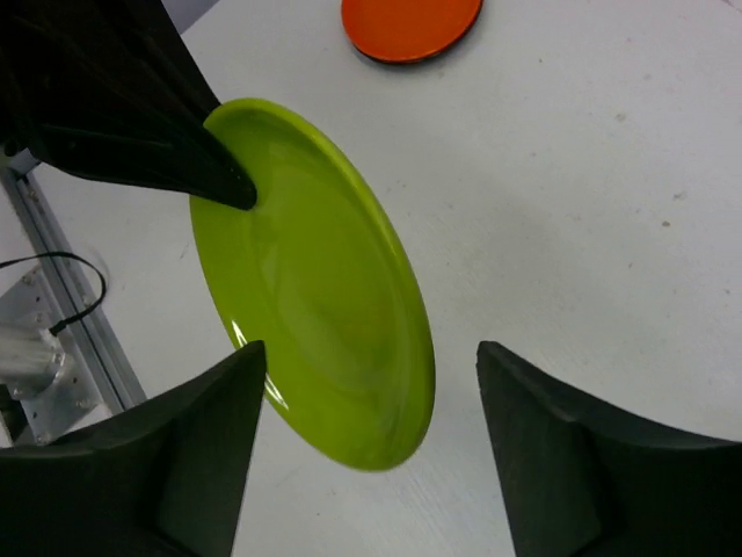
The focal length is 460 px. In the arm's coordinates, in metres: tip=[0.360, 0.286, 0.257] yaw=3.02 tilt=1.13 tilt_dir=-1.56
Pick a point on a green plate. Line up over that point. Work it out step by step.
Green plate: pixel (307, 269)
Going straight down, the gripper lands at: (391, 361)
Offset right in the picture ≈ -0.041 m
Offset up in the picture ≈ 0.043 m
Picture right, in the arm's axes = (cos(yaw), sin(yaw)) = (cos(3.02), sin(3.02)) = (-0.993, 0.121)
Picture up, in the arm's axes = (-sin(yaw), cos(yaw)) = (-0.121, -0.993)
Move = offset right × picture right + offset up × picture up = -0.041 × (-0.993, 0.121) + 0.043 × (-0.121, -0.993) = (0.036, -0.048) m
Target = tip + move = (0.360, 0.286) + (0.036, -0.048) = (0.396, 0.238) m
Length of the move = √(0.036² + (-0.048)²) = 0.060 m
Lined up before moving (within 0.02 m)? 0.060 ≥ 0.02, so no
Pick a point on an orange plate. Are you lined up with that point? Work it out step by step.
Orange plate: pixel (398, 31)
Going straight down, the gripper lands at: (391, 361)
Offset right in the picture ≈ -0.036 m
Offset up in the picture ≈ 0.368 m
Picture right, in the arm's axes = (cos(yaw), sin(yaw)) = (cos(3.02), sin(3.02)) = (-0.993, 0.121)
Picture up, in the arm's axes = (-sin(yaw), cos(yaw)) = (-0.121, -0.993)
Move = offset right × picture right + offset up × picture up = -0.036 × (-0.993, 0.121) + 0.368 × (-0.121, -0.993) = (-0.009, -0.370) m
Target = tip + move = (0.360, 0.286) + (-0.009, -0.370) = (0.351, -0.084) m
Length of the move = √((-0.009)² + (-0.370)²) = 0.370 m
Lined up (within 0.02 m)? 0.370 ≥ 0.02, so no
